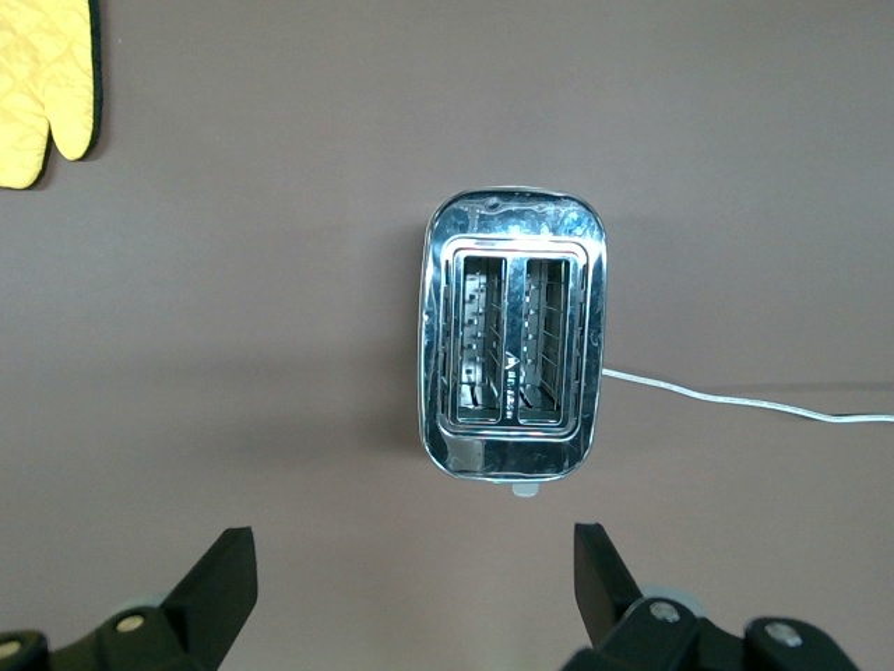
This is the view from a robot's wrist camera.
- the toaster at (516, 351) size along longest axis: 250 mm.
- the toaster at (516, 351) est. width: 157 mm.
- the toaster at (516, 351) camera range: 456 mm.
